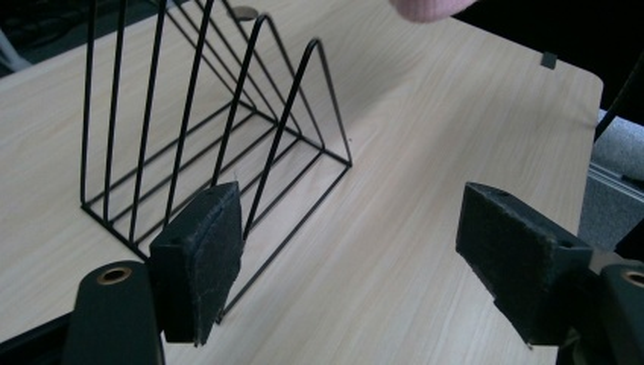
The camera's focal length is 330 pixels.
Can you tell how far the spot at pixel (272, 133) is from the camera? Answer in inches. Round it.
approx. 14 inches
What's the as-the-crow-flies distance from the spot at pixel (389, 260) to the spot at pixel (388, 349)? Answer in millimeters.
approx. 71 millimeters
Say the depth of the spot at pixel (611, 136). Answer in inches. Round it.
approx. 58 inches
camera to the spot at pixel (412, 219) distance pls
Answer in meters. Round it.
approx. 0.32 meters
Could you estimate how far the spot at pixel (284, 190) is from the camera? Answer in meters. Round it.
approx. 0.32 meters
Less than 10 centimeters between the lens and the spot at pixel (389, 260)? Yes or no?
no
